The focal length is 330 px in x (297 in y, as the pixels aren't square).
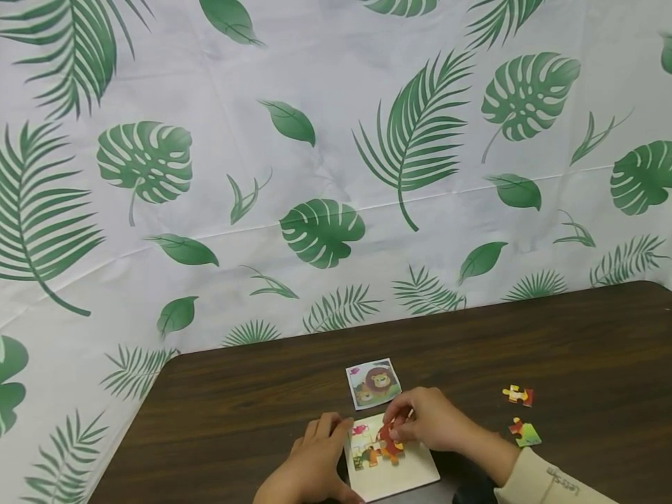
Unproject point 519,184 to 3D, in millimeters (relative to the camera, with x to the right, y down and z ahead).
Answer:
(324, -133, 565)

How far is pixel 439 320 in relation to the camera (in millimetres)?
666

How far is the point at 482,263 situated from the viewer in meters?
0.638

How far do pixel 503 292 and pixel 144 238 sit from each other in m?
0.678

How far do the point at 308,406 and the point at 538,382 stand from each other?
0.363 meters

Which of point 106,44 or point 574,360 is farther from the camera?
point 574,360

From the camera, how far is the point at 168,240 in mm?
599

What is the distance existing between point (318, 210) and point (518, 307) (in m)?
0.461

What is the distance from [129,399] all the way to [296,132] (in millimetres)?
570

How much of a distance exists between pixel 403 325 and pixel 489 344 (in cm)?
16.5

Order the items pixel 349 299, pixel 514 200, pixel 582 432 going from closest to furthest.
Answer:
pixel 582 432 < pixel 514 200 < pixel 349 299

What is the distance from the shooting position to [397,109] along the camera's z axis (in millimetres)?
507

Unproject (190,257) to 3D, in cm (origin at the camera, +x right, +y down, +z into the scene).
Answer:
(-25.6, 1.1, 61.5)

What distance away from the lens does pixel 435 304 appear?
673 millimetres

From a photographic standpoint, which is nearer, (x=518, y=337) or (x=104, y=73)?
(x=104, y=73)

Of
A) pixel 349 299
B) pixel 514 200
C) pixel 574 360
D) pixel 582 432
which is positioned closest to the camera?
pixel 582 432

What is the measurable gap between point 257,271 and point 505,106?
523mm

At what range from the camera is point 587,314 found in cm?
60.1

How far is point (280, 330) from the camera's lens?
693 mm

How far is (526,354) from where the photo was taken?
0.544 m

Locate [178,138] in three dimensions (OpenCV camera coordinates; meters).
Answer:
(-0.234, -0.188, 0.521)

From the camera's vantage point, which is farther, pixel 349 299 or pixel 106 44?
pixel 349 299

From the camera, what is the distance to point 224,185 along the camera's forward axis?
556 mm
